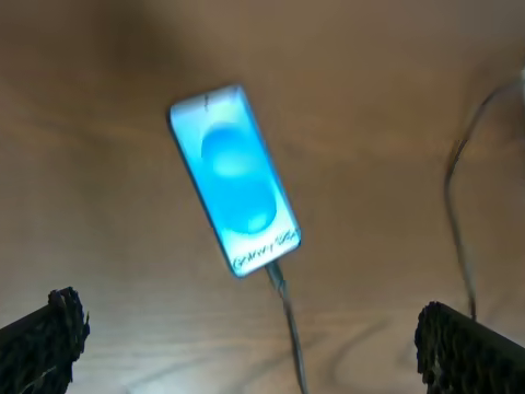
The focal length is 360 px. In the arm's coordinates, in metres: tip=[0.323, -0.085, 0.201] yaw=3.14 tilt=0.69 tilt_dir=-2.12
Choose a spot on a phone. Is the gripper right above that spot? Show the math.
Phone: at (220, 141)
Spot straight below the gripper: (146, 265)
Offset right in the image ≈ 0.057 m
Offset up in the image ≈ 0.107 m
Image right, in the arm's axes = (cos(yaw), sin(yaw)) = (cos(3.14), sin(3.14)) = (-1.000, 0.002)
Image up, in the arm's axes = (-sin(yaw), cos(yaw)) = (-0.002, -1.000)
Move = offset right × image right + offset up × image up = 0.057 × (-1.000, 0.002) + 0.107 × (-0.002, -1.000) = (-0.057, -0.107) m
New position = tip + move = (0.323, -0.085) + (-0.057, -0.107) = (0.266, -0.192) m
Distance to move = √((-0.057)² + (-0.107)²) = 0.121 m
Lined up (within 0.02 m)? 0.121 ≥ 0.02, so no
